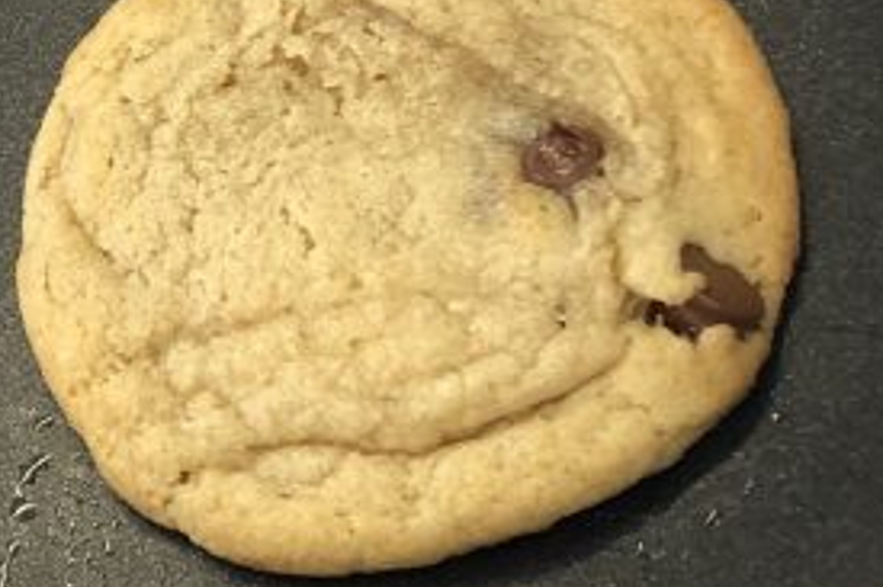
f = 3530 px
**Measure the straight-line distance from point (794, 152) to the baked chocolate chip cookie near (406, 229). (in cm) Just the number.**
4.6

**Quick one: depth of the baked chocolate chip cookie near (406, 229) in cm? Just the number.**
41.0

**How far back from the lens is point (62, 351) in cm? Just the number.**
41.8

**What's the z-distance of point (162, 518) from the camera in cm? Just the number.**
41.0

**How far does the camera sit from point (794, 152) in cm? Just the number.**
41.1

